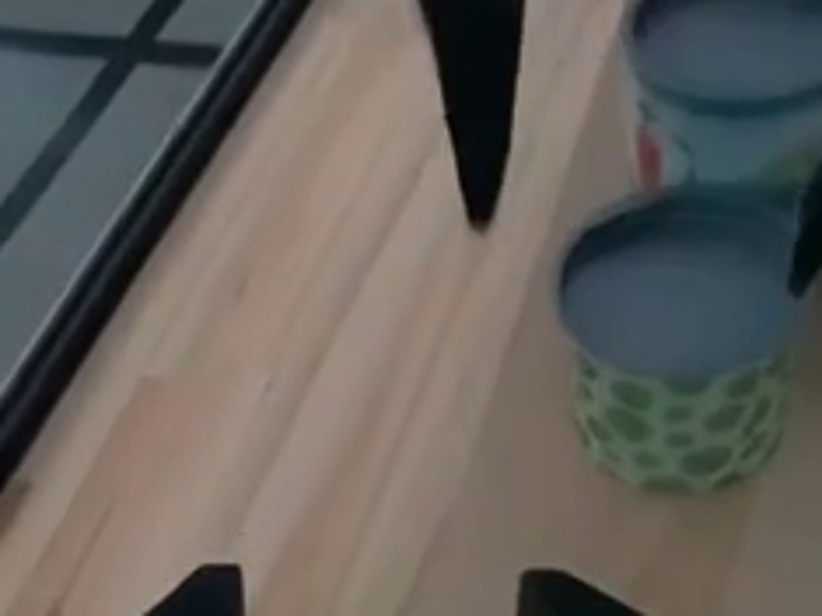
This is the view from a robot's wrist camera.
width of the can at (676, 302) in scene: 52 millimetres
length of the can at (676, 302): 82 millimetres
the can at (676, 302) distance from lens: 290 millimetres
